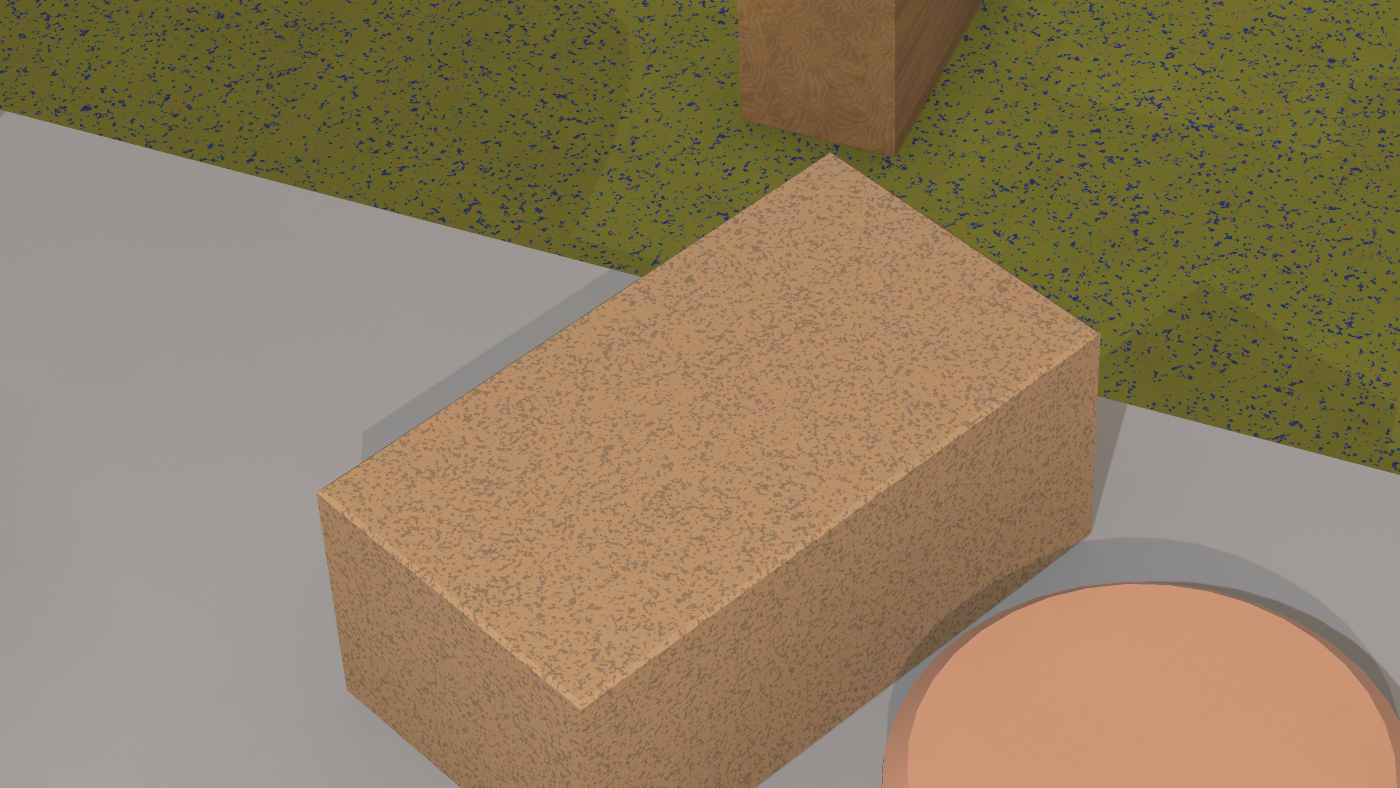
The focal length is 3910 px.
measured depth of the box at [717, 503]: 63.8 cm.
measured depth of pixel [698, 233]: 201.9 cm.
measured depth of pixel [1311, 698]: 62.7 cm.
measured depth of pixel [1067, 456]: 67.8 cm.
